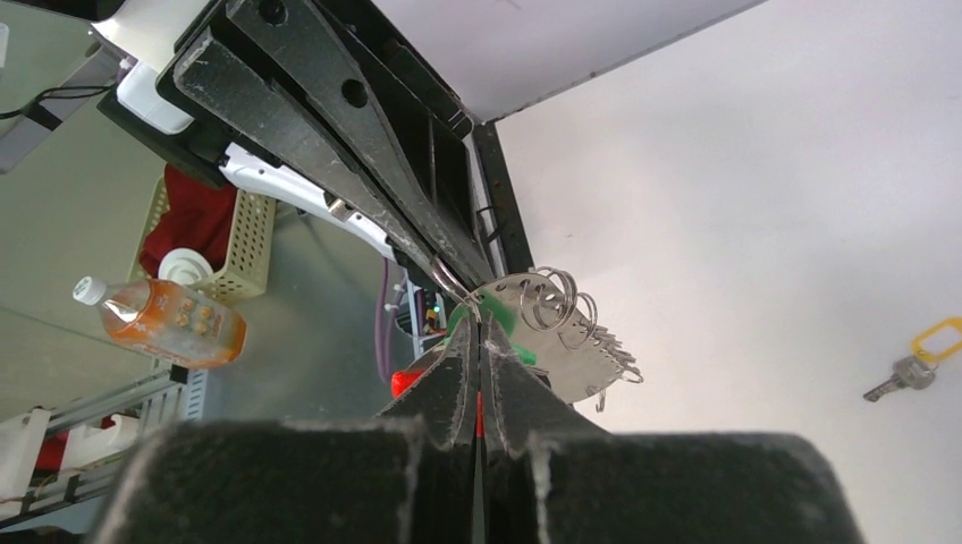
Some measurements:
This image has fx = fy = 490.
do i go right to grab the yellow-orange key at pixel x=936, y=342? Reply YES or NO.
YES
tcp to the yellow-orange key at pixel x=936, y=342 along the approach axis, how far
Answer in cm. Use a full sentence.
Depth-wise, along the approach, the yellow-orange key at pixel x=936, y=342 lies in front of the fingers by 12.2 cm.
